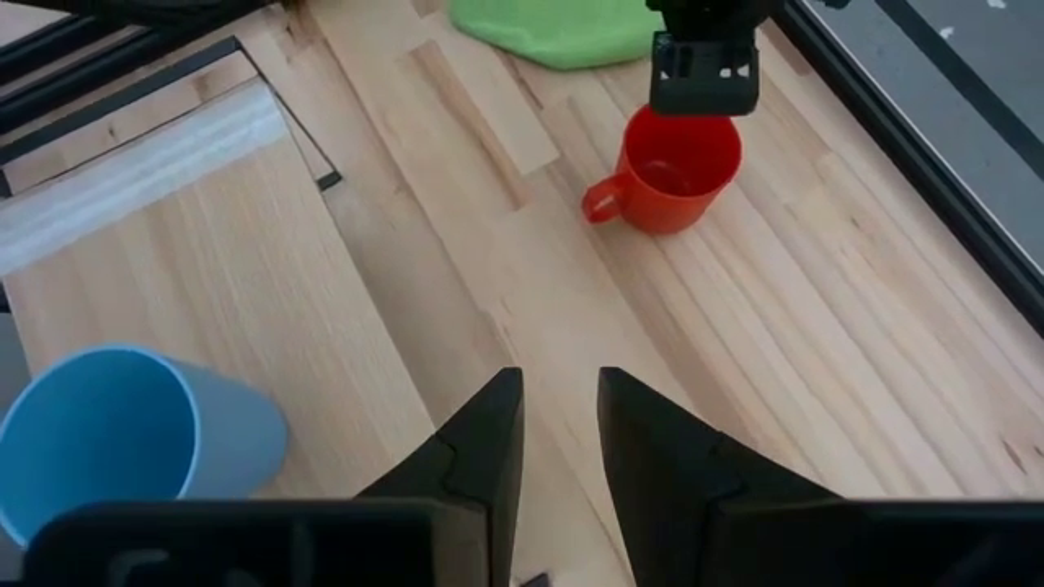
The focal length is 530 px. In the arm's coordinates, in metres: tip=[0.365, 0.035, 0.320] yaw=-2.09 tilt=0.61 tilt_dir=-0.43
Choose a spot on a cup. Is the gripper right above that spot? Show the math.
Cup: at (132, 429)
Spot straight below the gripper: (560, 420)
Gap right in the picture: about -0.208 m
Gap up in the picture: about -0.009 m
Picture right, in the arm's axes = (cos(yaw), sin(yaw)) = (cos(-2.09), sin(-2.09)) = (-0.496, -0.868)
Picture up, in the arm's axes = (-sin(yaw), cos(yaw)) = (0.868, -0.496)
Move = gap right * picture right + gap up * picture up = -0.208 * (-0.496, -0.868) + (-0.009) * (0.868, -0.496) = (0.095, 0.185) m
New position = tip + move = (0.365, 0.035) + (0.095, 0.185) = (0.460, 0.220) m
Distance to move = sqrt(0.095^2 + 0.185^2) = 0.208 m
Lined up (within 0.02 m)? 0.208 >= 0.02, so no
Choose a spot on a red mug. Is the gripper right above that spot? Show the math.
Red mug: at (682, 149)
Spot straight below the gripper: (560, 420)
Gap right in the picture: about 0.110 m
Gap up in the picture: about 0.230 m
Picture right, in the arm's axes = (cos(yaw), sin(yaw)) = (cos(-2.09), sin(-2.09)) = (-0.496, -0.868)
Picture up, in the arm's axes = (-sin(yaw), cos(yaw)) = (0.868, -0.496)
Move = gap right * picture right + gap up * picture up = 0.110 * (-0.496, -0.868) + 0.230 * (0.868, -0.496) = (0.145, -0.210) m
New position = tip + move = (0.365, 0.035) + (0.145, -0.210) = (0.510, -0.175) m
Distance to move = sqrt(0.145^2 + (-0.210)^2) = 0.255 m
Lined up (within 0.02 m)? 0.255 >= 0.02, so no
